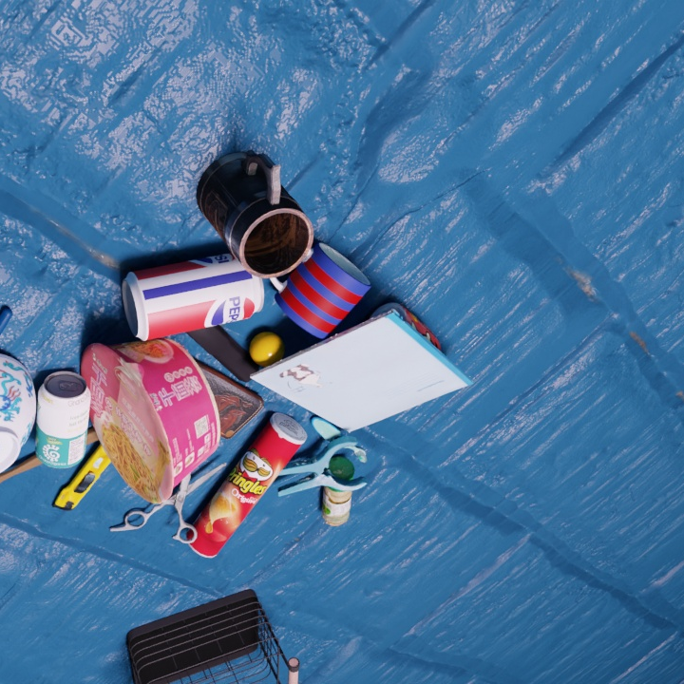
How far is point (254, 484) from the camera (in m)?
1.10
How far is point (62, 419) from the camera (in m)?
0.91
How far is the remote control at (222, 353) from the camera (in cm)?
98.4
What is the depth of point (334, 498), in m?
1.19
